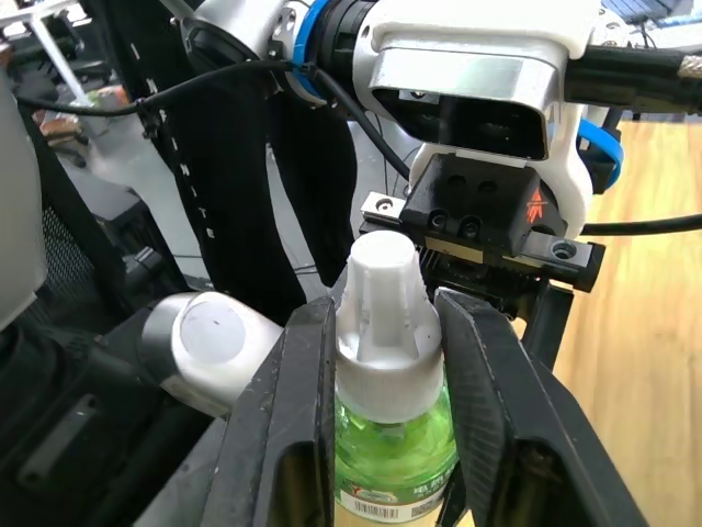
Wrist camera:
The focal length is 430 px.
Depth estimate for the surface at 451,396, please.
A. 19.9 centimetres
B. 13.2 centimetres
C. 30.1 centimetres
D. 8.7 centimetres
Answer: D. 8.7 centimetres
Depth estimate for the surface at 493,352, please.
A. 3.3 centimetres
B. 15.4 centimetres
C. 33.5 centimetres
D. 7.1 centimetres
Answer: D. 7.1 centimetres
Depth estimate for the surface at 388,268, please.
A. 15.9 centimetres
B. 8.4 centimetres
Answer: B. 8.4 centimetres
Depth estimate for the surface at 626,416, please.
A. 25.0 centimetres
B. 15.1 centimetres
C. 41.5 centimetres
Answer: A. 25.0 centimetres
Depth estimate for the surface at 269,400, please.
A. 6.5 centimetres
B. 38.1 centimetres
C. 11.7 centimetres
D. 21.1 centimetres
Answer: A. 6.5 centimetres
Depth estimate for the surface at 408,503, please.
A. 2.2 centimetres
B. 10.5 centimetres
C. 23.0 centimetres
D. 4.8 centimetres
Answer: B. 10.5 centimetres
